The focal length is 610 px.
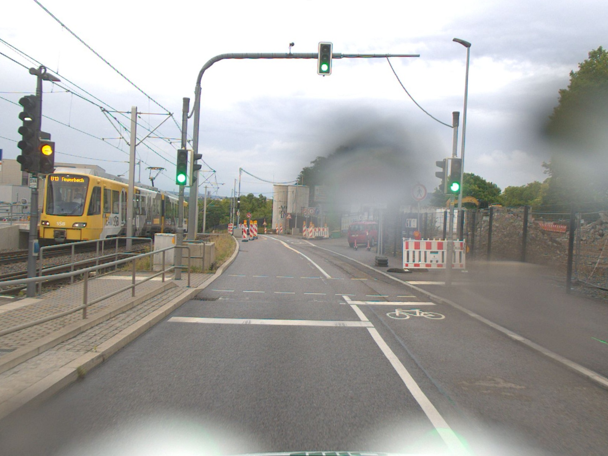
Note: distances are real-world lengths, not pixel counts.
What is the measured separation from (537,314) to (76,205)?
78.5 feet

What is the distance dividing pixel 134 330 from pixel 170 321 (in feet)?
4.60

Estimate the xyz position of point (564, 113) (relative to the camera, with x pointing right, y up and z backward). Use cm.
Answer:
(3146, 1317, -7395)

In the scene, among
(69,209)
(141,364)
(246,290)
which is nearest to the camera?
(141,364)

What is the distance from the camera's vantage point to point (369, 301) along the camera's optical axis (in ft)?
41.1

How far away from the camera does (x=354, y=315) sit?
10.6m

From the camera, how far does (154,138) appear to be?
1339 inches

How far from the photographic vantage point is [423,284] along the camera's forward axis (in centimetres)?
1585

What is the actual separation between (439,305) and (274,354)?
210 inches

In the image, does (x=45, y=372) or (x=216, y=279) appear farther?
(x=216, y=279)

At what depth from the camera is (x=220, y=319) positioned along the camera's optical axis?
974cm

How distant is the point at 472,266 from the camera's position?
2295 centimetres

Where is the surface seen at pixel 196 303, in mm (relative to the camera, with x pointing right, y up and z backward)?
(-2024, -1353, -11592)

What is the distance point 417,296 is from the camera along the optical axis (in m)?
13.7

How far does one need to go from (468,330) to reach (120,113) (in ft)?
94.1

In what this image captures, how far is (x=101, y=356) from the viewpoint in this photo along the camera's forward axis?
6482 millimetres

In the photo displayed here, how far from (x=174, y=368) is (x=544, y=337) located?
15.9 feet

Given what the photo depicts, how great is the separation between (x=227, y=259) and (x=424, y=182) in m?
7.95

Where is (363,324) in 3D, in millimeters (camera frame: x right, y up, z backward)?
(921, -1431, -9554)

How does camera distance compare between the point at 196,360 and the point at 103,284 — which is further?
the point at 103,284

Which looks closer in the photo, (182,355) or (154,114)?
(182,355)

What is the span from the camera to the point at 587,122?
2795 inches

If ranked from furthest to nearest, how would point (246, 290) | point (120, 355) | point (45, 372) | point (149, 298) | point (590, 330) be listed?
point (246, 290) > point (149, 298) > point (590, 330) > point (120, 355) > point (45, 372)
